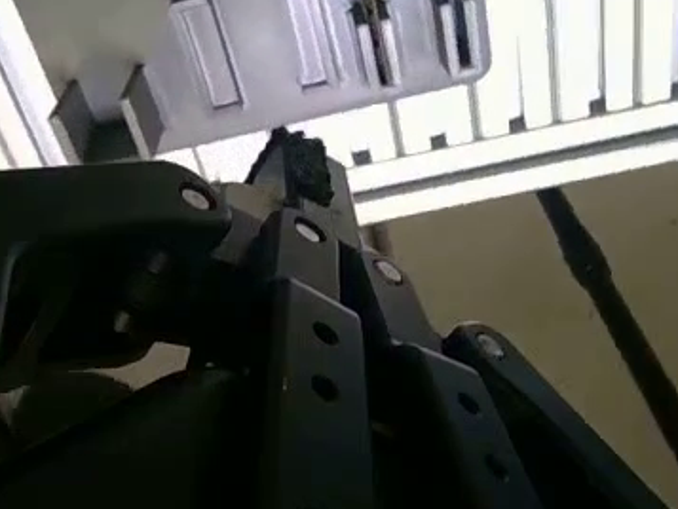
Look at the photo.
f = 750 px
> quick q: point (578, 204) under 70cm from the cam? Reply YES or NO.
NO
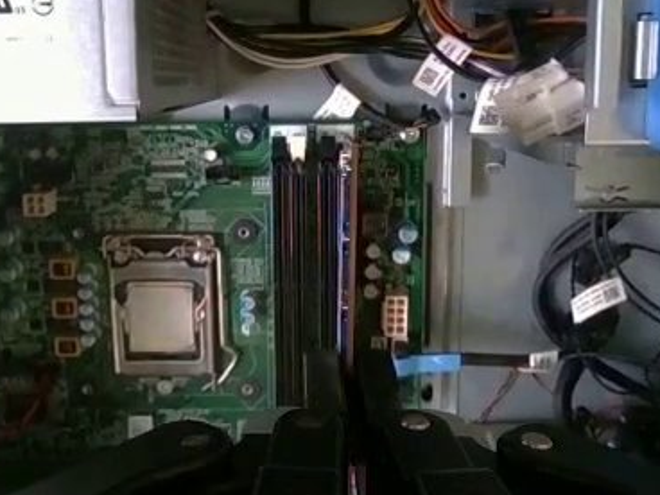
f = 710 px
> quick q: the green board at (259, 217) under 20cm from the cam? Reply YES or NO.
NO
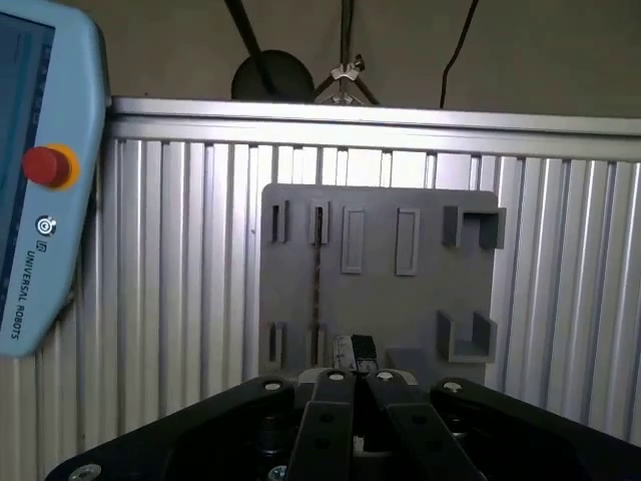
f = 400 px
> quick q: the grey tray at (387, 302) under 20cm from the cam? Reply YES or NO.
NO
